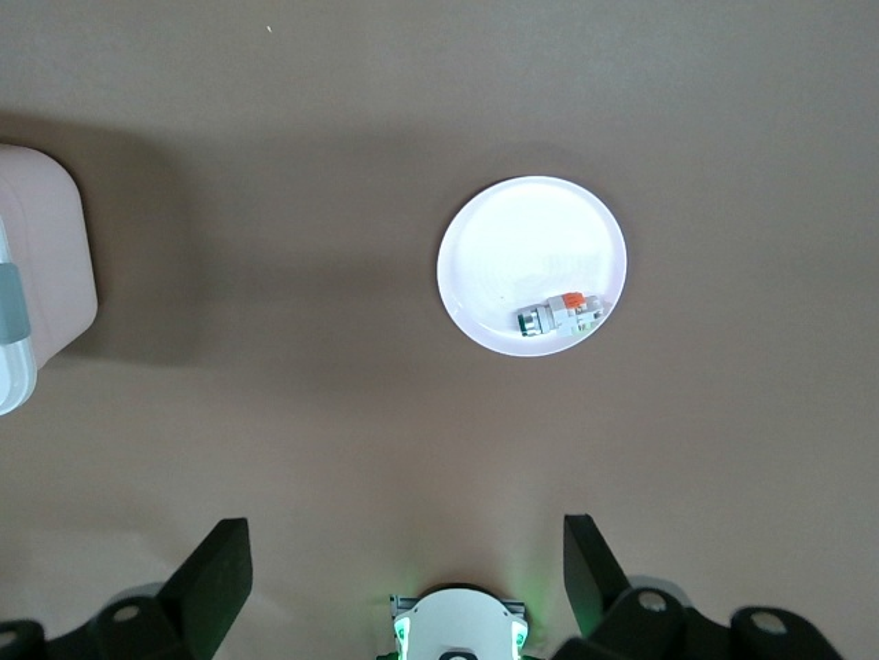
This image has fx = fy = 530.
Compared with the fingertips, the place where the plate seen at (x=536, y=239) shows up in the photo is higher.
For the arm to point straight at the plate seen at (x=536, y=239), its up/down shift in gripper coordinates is 0.108 m up.
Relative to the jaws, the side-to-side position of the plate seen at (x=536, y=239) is 0.106 m right.
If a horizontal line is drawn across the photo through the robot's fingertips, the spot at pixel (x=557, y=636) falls below it.
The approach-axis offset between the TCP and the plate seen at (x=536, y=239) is 0.374 m.
